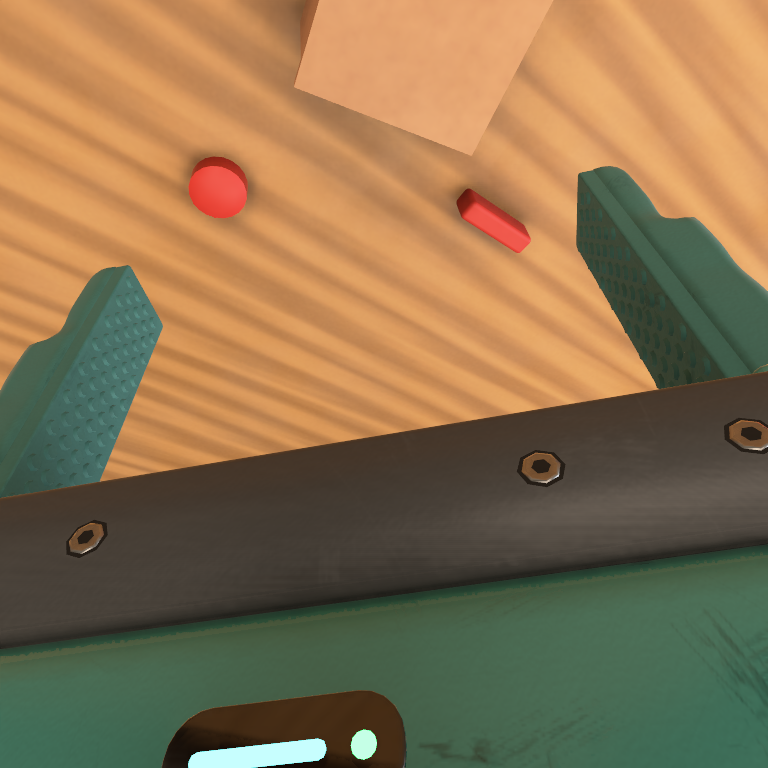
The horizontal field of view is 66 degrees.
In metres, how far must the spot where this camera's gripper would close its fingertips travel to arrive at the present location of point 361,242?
0.116

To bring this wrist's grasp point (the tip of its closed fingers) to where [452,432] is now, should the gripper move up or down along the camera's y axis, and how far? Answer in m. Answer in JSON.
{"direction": "down", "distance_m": 0.038}

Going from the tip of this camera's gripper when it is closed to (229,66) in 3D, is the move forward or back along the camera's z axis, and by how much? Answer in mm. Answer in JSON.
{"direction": "forward", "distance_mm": 56}

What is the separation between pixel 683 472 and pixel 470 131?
157mm

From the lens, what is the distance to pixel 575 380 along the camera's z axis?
34.3 centimetres

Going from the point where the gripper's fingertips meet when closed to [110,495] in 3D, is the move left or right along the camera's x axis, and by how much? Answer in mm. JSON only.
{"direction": "left", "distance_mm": 25}

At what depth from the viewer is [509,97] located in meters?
0.223

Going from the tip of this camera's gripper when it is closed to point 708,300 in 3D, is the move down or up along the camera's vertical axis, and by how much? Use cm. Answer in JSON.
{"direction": "down", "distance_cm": 2.0}

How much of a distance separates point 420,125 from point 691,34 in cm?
11.5

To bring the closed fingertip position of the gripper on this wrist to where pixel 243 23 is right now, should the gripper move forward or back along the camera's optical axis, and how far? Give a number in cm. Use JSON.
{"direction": "forward", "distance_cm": 4.7}

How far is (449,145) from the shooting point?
0.620 feet

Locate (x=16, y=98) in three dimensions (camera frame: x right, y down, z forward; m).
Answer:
(-0.129, -0.100, 0.205)

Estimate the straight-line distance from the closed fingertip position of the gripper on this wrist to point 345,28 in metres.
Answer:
0.067

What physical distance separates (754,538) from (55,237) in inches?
10.52

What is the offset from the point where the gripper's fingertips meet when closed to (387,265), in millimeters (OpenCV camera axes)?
(9, -22, 123)

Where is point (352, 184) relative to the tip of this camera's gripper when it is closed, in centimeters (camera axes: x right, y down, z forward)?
(-0.5, -4.9, 9.2)

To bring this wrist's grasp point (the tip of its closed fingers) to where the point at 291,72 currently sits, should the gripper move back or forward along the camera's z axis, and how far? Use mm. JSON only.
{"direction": "forward", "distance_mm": 60}

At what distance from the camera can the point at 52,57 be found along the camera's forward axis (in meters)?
0.198

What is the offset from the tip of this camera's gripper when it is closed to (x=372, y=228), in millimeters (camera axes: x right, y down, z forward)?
(3, -35, 108)

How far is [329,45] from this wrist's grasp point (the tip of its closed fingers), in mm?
65
